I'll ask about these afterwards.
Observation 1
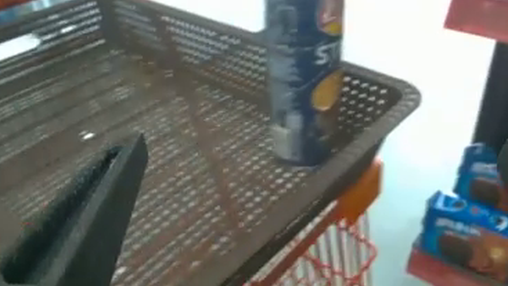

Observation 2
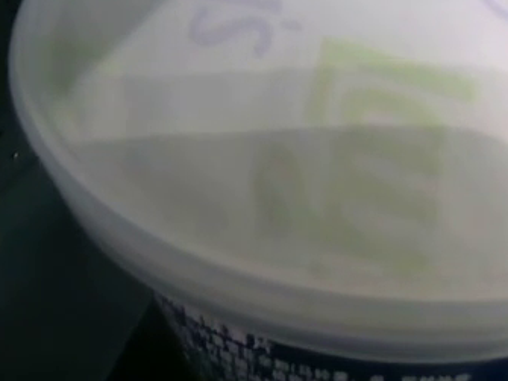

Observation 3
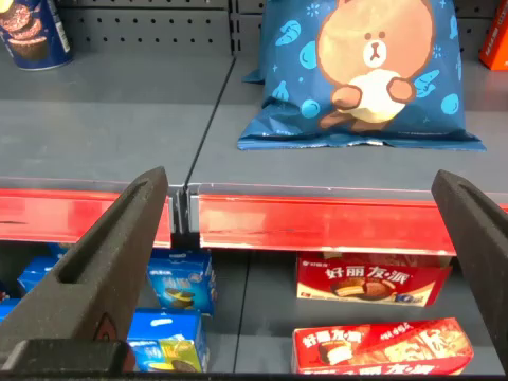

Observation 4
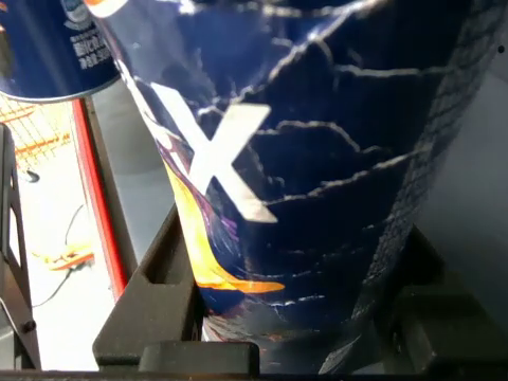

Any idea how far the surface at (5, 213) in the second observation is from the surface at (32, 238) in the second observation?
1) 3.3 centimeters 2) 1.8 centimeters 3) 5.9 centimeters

1) 3.3 centimeters

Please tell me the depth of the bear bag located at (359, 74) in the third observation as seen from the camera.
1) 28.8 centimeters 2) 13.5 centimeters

1) 28.8 centimeters

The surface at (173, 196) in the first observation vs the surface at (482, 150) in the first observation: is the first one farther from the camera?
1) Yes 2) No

2) No

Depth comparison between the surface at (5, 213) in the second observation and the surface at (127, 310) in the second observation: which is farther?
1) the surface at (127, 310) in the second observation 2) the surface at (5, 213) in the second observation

2) the surface at (5, 213) in the second observation

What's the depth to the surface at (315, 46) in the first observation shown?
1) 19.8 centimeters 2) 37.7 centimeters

2) 37.7 centimeters

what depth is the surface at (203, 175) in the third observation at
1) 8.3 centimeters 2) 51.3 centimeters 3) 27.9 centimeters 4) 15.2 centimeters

3) 27.9 centimeters

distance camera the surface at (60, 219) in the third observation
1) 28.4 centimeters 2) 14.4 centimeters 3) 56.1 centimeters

1) 28.4 centimeters

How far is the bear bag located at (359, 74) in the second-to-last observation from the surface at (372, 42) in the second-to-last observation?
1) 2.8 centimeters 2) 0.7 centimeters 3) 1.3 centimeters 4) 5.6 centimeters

1) 2.8 centimeters

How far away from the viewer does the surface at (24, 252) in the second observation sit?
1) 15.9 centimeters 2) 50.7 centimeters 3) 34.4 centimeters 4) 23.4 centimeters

3) 34.4 centimeters

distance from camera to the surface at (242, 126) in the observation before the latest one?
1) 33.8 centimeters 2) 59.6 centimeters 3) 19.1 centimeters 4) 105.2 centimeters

1) 33.8 centimeters

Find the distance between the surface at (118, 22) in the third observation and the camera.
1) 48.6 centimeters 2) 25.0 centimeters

1) 48.6 centimeters

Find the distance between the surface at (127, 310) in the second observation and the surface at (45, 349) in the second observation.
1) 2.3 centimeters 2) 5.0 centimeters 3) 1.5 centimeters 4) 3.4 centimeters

2) 5.0 centimeters

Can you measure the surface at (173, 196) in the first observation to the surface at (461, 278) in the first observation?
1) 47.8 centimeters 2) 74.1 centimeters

1) 47.8 centimeters

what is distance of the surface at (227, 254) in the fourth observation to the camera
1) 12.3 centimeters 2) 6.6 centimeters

2) 6.6 centimeters

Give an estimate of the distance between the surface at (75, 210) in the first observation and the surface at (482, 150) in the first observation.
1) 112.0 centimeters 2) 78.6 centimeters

2) 78.6 centimeters

